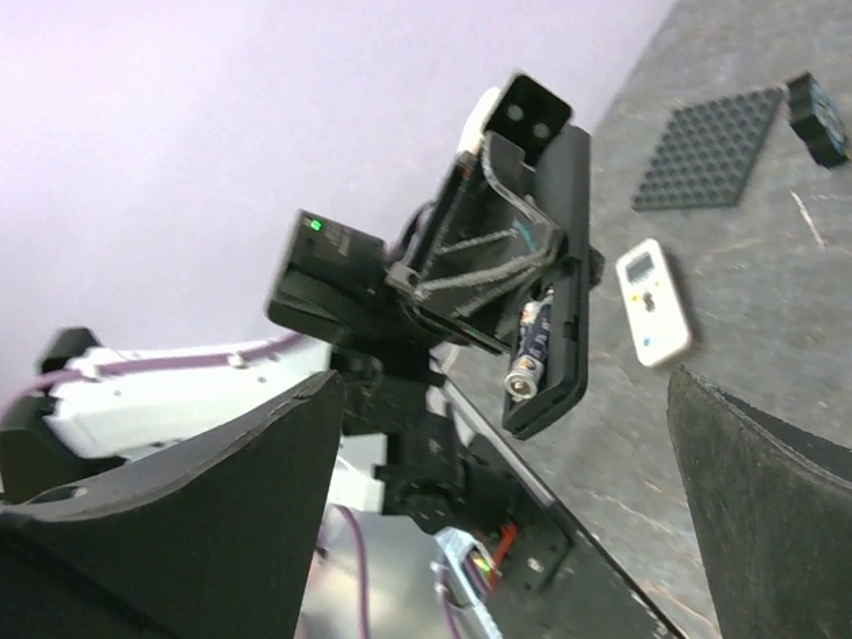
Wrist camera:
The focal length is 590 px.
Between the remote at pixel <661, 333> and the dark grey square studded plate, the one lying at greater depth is the dark grey square studded plate.
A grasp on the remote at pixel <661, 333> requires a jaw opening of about 5.1 cm.
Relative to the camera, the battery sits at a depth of 18.8 cm.
